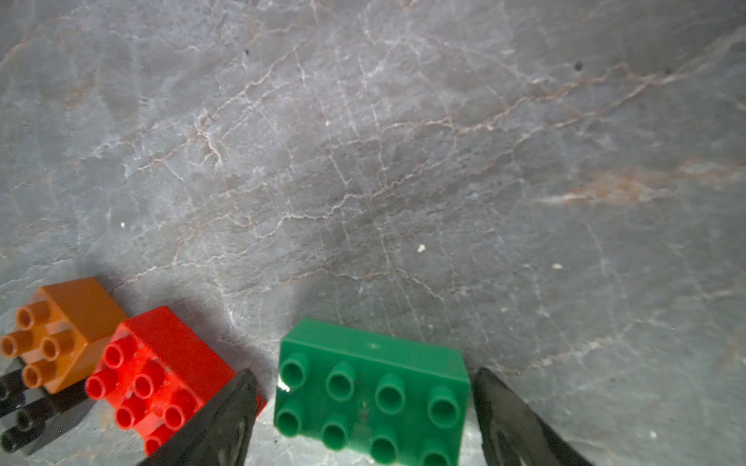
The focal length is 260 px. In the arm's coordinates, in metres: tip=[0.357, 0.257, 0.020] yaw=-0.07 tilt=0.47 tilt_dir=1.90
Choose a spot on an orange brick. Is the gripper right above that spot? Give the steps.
Orange brick: pixel (67, 323)
Spot straight below the gripper: (367, 380)
Gap right in the image ≈ -0.124 m
Gap up in the image ≈ 0.014 m
Image right, in the arm's axes = (cos(yaw), sin(yaw)) = (cos(-0.07), sin(-0.07)) = (0.998, -0.070)
Image up, in the arm's axes = (-sin(yaw), cos(yaw)) = (0.070, 0.998)
Move = gap right · image right + gap up · image up = -0.124 · (0.998, -0.070) + 0.014 · (0.070, 0.998) = (-0.123, 0.023) m
Goal = tip + move = (0.357, 0.257) + (-0.123, 0.023) = (0.234, 0.280) m
Distance to move = √((-0.123)² + 0.023²) = 0.125 m
Lined up (within 0.02 m)? 0.125 ≥ 0.02, so no
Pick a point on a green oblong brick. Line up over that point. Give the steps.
Green oblong brick: pixel (372, 396)
Spot straight below the gripper: (367, 380)
Gap right in the image ≈ 0.004 m
Gap up in the image ≈ 0.002 m
Image right, in the arm's axes = (cos(yaw), sin(yaw)) = (cos(-0.07), sin(-0.07)) = (0.998, -0.070)
Image up, in the arm's axes = (-sin(yaw), cos(yaw)) = (0.070, 0.998)
Move = gap right · image right + gap up · image up = 0.004 · (0.998, -0.070) + 0.002 · (0.070, 0.998) = (0.004, 0.002) m
Goal = tip + move = (0.357, 0.257) + (0.004, 0.002) = (0.361, 0.259) m
Distance to move = √(0.004² + 0.002²) = 0.004 m
Already lined up (within 0.02 m)? 0.004 < 0.02, so yes
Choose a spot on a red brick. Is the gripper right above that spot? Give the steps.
Red brick: pixel (154, 383)
Spot straight below the gripper: (367, 380)
Gap right in the image ≈ -0.080 m
Gap up in the image ≈ -0.004 m
Image right, in the arm's axes = (cos(yaw), sin(yaw)) = (cos(-0.07), sin(-0.07)) = (0.998, -0.070)
Image up, in the arm's axes = (-sin(yaw), cos(yaw)) = (0.070, 0.998)
Move = gap right · image right + gap up · image up = -0.080 · (0.998, -0.070) + (-0.004) · (0.070, 0.998) = (-0.080, 0.002) m
Goal = tip + move = (0.357, 0.257) + (-0.080, 0.002) = (0.277, 0.259) m
Distance to move = √((-0.080)² + 0.002²) = 0.080 m
Lined up (within 0.02 m)? 0.080 ≥ 0.02, so no
